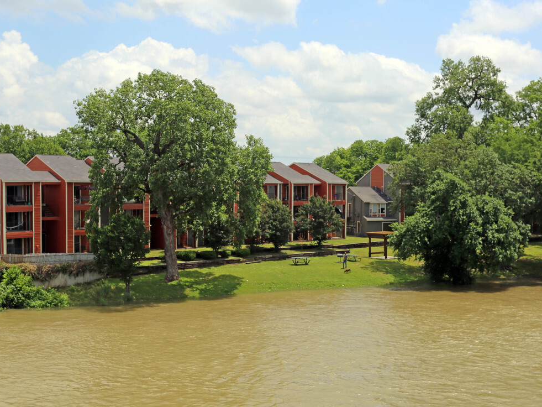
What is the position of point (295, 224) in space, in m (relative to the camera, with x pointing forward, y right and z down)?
(65.18, 2.87, 2.52)

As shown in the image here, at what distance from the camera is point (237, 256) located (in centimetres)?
5608

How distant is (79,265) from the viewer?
139ft

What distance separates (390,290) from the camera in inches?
1886

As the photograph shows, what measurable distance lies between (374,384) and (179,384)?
8429 mm

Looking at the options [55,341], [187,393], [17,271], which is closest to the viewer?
[187,393]

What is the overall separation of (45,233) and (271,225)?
2332 centimetres

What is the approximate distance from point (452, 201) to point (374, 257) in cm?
1350

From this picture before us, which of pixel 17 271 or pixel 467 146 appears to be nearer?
pixel 17 271

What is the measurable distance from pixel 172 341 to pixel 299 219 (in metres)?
35.4

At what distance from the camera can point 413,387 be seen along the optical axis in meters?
23.3

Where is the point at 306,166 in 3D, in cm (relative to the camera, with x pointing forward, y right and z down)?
(7919, 516, -530)

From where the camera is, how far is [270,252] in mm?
60495

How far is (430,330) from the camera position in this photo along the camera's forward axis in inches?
1310

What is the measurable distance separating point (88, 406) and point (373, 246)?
1999 inches

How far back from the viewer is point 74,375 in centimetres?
2449

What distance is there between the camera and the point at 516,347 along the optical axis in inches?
1167

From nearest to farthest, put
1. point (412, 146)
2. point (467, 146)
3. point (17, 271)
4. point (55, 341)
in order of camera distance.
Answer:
1. point (55, 341)
2. point (17, 271)
3. point (467, 146)
4. point (412, 146)

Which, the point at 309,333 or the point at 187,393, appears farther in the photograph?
the point at 309,333

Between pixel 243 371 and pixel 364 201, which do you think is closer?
pixel 243 371

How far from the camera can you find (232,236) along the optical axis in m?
53.9

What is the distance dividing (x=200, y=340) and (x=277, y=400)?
32.1ft

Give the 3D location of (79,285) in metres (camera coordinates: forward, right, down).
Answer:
(42.32, -14.92, 6.36)
